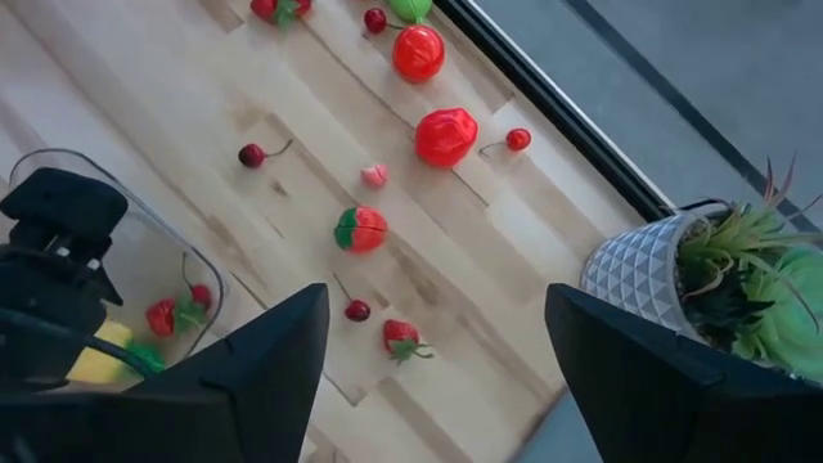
Q: If the wrist camera rolled 180 degrees about its lens axis, on which side of the strawberry @ (401, 336) would the small cherry @ (252, 154) appear, left or right?
Options: left | right
A: right
Q: If the robot exchanged the positions of the strawberry @ (401, 336) and the potted plant, would the potted plant appear on the left or right of the strawberry @ (401, 336)?
Options: right | left
A: left
Q: Which should a helper touch first if told to work through the objects from right to left in this photo, the small cherry @ (252, 154) or the potted plant?
Options: the small cherry | the potted plant
A: the potted plant
Q: If you read the image row by row starting at the top edge, which of the small cherry @ (252, 154) or the strawberry @ (401, 336) comes up first?
Options: the small cherry | the strawberry
A: the small cherry
